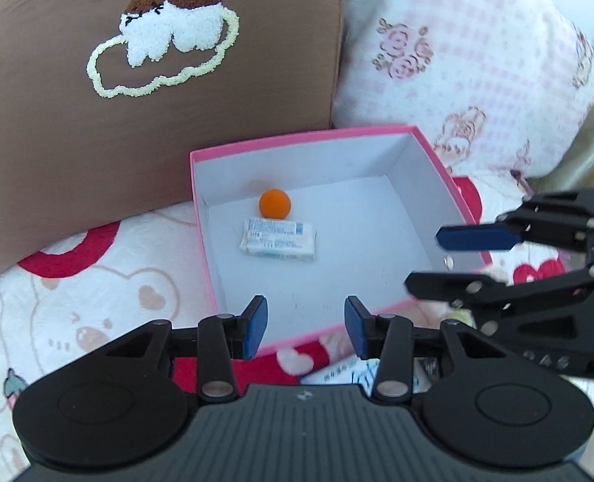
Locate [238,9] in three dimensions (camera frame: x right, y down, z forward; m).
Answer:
(-0.054, -0.207, 0.204)

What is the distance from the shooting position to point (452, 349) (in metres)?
0.073

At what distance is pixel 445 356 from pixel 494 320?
46 mm

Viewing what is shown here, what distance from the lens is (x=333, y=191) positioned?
417 mm

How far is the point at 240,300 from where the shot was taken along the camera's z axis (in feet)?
1.102

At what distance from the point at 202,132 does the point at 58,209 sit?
0.684 feet

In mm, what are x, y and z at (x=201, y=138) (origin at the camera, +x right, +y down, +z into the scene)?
(-100, -106, 287)

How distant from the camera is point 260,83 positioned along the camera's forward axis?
0.265 metres

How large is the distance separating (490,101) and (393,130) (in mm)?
192

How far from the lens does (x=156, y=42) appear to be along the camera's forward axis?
8.05 inches

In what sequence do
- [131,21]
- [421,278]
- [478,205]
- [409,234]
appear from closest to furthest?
[421,278] → [131,21] → [409,234] → [478,205]

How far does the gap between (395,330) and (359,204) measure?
1.109 feet

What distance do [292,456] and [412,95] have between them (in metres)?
0.391

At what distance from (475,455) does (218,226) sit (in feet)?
1.202

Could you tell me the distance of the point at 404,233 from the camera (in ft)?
1.327

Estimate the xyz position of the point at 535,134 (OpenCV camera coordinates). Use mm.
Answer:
(467, -206, 417)

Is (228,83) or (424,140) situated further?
(424,140)

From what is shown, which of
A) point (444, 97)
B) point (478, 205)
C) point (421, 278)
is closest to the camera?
point (421, 278)

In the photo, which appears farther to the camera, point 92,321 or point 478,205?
point 478,205

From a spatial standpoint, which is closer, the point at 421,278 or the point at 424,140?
the point at 421,278

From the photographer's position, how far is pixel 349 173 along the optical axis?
1.355 feet

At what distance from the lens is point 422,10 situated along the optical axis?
234 millimetres

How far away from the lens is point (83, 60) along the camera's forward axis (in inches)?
7.53
